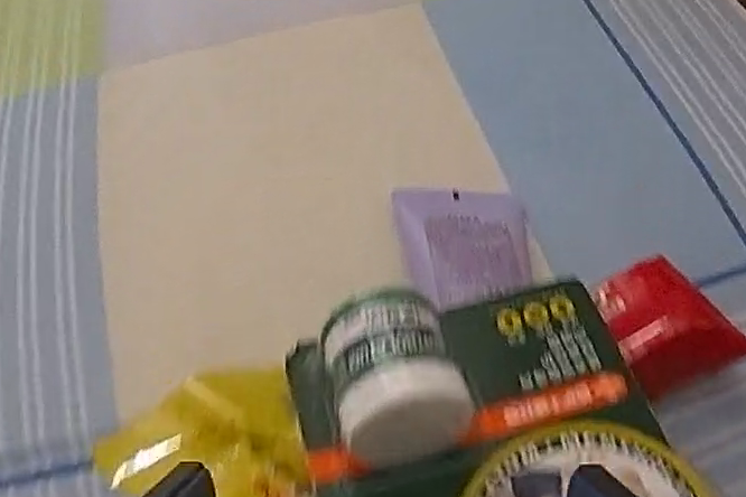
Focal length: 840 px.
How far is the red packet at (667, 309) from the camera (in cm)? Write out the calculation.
True size ~ 3.9 cm
Opposite edges: (642, 262), (703, 377)
Apparent size = sqrt((703 - 642)**2 + (377 - 262)**2) = 130 px
Depth = focal length * true size / apparent size = 840 * 3.9 / 130 = 25.2 cm
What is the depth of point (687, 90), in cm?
32.9
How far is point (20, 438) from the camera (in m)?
0.236
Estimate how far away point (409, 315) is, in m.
0.201
